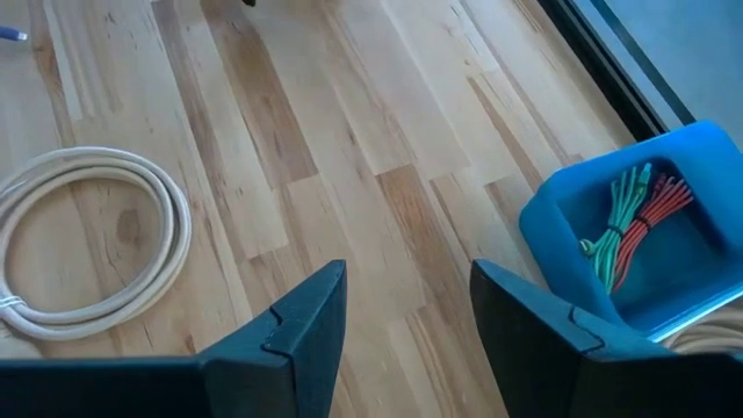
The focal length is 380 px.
Does the blue bin located at x=685, y=261 appear on the right-hand side relative to the gripper? Answer: yes
What distance separates the blue bin located at x=685, y=261 from the camera? Answer: 34 centimetres
